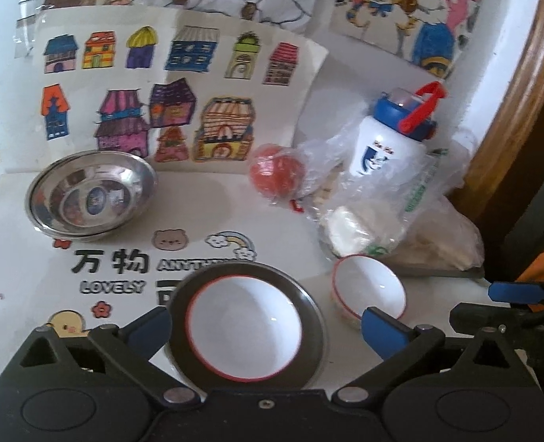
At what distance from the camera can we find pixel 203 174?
418 mm

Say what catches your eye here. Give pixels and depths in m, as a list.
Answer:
- dark metal plate [312,322]: 0.227 m
- red ball [277,174]: 0.374 m
- red-rimmed white bowl [244,328]: 0.231 m
- drinking bottle [389,140]: 0.368 m
- printed mat [26,275]: 0.223 m
- steel bowls [91,199]: 0.313 m

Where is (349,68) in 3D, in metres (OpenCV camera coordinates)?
(0.111, -0.219, 0.373)

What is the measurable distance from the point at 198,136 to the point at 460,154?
13.50 inches

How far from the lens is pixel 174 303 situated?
0.675 ft

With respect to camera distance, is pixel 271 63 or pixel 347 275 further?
pixel 271 63

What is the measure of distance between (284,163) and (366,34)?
22.5 centimetres

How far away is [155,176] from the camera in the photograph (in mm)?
333

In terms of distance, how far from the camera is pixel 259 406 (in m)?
0.06

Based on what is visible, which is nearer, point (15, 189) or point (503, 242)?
point (15, 189)

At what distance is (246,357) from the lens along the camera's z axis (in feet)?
0.68

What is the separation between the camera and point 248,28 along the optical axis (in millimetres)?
306

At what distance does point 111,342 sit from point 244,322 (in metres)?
0.17

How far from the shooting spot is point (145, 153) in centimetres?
38.1

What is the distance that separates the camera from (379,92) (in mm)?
407

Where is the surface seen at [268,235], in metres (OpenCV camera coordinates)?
(-0.005, 0.017, 0.361)

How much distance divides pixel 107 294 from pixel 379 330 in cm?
24.0

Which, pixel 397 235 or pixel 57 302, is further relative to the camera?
pixel 397 235
